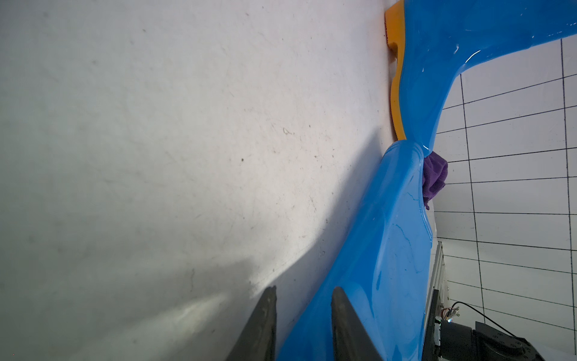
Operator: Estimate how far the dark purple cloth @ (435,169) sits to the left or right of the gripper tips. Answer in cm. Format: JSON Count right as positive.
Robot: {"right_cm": 26.3}
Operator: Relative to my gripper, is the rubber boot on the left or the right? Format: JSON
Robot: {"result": "right"}
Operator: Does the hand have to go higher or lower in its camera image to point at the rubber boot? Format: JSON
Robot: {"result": "up"}
